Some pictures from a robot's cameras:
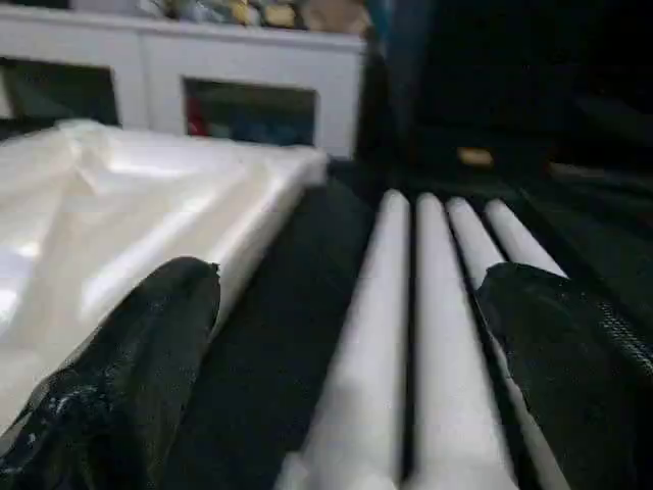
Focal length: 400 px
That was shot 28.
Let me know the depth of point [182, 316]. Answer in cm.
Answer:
~7.8 centimeters
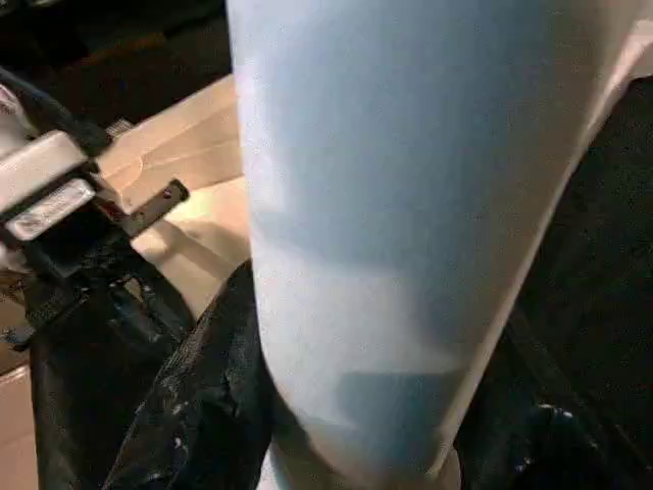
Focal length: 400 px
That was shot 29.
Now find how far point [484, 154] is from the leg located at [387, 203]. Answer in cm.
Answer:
~1.1 centimeters
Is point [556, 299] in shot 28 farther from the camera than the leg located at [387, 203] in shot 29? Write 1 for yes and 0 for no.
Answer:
1
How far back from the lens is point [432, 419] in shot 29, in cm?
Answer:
~6.9 centimeters
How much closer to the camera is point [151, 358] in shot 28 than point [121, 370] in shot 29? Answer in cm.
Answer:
14.3 centimeters
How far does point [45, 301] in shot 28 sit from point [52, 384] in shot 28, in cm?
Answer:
~21.8 centimeters
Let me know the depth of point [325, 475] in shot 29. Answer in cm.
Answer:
~8.0 centimeters
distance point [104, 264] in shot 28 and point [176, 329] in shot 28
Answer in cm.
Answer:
~22.9 centimeters
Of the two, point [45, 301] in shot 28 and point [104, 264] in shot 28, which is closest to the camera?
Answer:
point [45, 301] in shot 28
